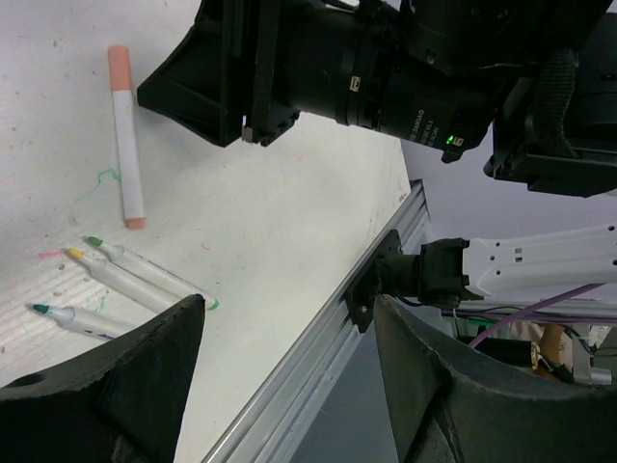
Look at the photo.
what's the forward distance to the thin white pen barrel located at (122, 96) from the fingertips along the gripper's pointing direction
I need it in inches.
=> about 6.3 in
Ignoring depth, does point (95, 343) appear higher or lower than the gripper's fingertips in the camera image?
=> lower
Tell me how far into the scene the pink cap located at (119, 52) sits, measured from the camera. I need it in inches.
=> about 9.9 in
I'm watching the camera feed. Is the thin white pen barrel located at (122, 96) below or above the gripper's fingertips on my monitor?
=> above
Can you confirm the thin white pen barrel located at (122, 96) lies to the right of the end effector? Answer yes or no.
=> no
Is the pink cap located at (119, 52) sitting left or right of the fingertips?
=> left
